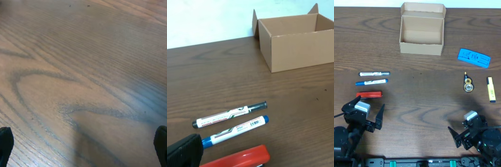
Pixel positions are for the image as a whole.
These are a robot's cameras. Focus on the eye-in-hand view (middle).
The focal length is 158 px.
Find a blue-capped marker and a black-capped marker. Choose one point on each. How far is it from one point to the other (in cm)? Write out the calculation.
Blue-capped marker: at (235, 130), depth: about 26.5 cm
Black-capped marker: at (230, 115), depth: about 29.3 cm
Difference in the image plane: about 2.8 cm
Depth difference = 29.3 - 26.5 = 2.8 cm
Straight-line distance = sqrt(difference in the image plane^2 + depth difference^2) = sqrt(2.8^2 + 2.8^2) = 4.0 cm
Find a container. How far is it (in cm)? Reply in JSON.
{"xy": [301, 41], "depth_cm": 37.0}
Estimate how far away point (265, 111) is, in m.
0.314
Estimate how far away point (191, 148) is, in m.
0.085
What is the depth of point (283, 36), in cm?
34.8
